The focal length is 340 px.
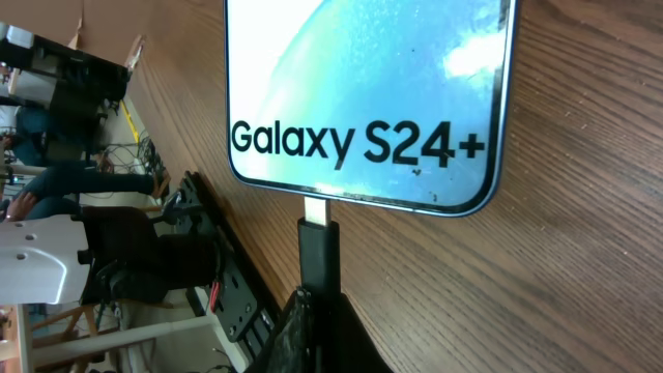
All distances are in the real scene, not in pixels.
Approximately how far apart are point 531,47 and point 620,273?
0.527 feet

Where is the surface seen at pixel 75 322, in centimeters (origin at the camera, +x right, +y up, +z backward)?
(-187.1, -101.6, -245.5)

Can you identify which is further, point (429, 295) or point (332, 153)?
point (429, 295)

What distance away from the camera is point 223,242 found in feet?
1.323

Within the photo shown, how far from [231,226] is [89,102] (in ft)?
12.038

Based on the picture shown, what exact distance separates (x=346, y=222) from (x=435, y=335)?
12.4cm

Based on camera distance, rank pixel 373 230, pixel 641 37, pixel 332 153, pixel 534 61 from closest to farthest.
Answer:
pixel 332 153 → pixel 641 37 → pixel 534 61 → pixel 373 230

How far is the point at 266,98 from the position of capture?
0.089 m

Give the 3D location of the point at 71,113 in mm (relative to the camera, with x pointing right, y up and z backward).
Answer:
(-2435, 680, -3157)

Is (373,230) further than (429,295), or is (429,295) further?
(373,230)

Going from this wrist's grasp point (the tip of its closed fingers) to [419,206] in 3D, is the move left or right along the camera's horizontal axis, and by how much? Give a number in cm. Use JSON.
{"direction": "right", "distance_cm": 1.9}

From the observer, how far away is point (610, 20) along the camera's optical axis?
214mm

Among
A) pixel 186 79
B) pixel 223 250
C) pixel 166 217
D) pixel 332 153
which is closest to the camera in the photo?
pixel 332 153

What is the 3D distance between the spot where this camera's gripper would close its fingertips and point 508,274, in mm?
191

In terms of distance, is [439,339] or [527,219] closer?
[527,219]

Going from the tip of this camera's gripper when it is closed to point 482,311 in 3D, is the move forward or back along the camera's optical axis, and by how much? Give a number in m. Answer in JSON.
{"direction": "forward", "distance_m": 0.148}

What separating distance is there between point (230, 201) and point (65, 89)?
367.1cm

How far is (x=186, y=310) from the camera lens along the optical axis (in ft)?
6.444

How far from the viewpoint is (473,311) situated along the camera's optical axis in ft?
0.808

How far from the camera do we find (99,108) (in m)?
3.316

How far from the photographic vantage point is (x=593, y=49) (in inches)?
8.59

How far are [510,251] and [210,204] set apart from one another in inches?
14.45

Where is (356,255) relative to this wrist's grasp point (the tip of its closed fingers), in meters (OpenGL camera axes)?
(0.027, -0.031, -0.221)

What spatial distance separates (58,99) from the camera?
309.2 cm

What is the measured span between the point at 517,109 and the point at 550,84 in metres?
0.025

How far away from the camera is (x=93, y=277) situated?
0.279m

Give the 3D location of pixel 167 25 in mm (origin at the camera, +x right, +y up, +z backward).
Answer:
(-316, 313, -654)
